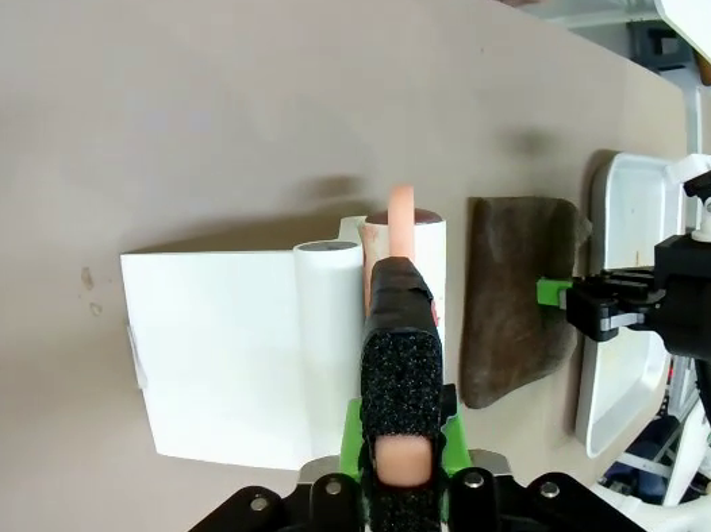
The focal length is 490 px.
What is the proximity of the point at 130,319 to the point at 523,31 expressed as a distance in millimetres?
369

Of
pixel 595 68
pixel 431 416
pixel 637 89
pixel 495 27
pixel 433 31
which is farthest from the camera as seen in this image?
pixel 637 89

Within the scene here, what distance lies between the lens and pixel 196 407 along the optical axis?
0.213m

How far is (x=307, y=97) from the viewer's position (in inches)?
10.04

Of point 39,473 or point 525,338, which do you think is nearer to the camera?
point 39,473

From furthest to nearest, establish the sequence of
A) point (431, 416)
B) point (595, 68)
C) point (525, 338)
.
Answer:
point (595, 68) > point (525, 338) > point (431, 416)

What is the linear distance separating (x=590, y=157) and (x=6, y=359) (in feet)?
1.678

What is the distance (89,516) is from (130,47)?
0.760 ft

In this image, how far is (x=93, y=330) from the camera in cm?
20.2

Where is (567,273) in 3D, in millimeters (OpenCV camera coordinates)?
(192, 7, 417)

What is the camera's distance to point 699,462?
193.2cm

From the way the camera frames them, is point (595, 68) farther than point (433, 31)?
Yes

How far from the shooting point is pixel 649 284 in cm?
32.6

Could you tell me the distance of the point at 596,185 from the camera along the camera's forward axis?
45.9cm

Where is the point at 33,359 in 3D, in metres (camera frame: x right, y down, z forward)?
(-0.145, 0.042, 0.185)

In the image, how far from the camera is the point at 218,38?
0.716ft

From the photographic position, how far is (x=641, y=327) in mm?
313

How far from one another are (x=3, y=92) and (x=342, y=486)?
0.656ft

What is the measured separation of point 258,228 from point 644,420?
0.786 m

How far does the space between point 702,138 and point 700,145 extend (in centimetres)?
3.6

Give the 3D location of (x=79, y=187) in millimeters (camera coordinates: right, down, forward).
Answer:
(-121, -35, 190)

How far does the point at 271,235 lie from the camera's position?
0.832ft

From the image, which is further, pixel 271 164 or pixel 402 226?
pixel 271 164
